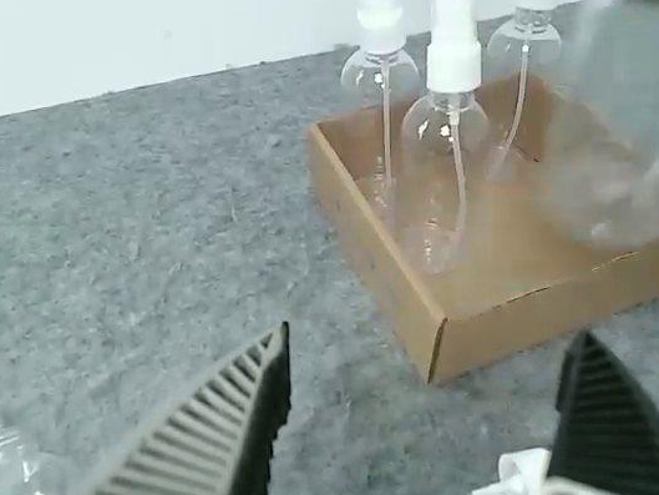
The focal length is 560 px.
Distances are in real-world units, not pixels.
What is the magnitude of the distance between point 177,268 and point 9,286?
0.288ft

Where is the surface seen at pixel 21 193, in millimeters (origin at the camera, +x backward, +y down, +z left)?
(-362, -34, 193)

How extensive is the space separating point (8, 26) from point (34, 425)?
0.925ft

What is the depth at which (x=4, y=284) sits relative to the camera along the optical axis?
1.016 feet

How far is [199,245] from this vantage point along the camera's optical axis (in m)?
0.327

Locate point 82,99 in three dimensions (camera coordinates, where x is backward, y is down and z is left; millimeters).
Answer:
(-439, -114, 189)

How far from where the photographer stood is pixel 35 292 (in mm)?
305

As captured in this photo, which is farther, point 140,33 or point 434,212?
point 140,33

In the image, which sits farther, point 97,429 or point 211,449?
point 97,429

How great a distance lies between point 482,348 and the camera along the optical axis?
0.251 m

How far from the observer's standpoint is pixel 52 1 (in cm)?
39.1

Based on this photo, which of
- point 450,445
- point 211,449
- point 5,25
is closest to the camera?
point 211,449

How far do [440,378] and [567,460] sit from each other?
0.178m

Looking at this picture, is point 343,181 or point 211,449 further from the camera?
point 343,181

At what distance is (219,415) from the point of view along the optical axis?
9.4 cm

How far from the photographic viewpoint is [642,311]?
0.283 m

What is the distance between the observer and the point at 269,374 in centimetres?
10.4

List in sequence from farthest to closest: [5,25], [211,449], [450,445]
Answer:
1. [5,25]
2. [450,445]
3. [211,449]

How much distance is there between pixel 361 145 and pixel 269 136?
93mm

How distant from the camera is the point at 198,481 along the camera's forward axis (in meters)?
0.081

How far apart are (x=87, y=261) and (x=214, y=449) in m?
0.262

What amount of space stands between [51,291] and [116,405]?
85mm

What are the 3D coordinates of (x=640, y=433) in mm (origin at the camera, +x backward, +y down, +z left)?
(-86, 29, -48)
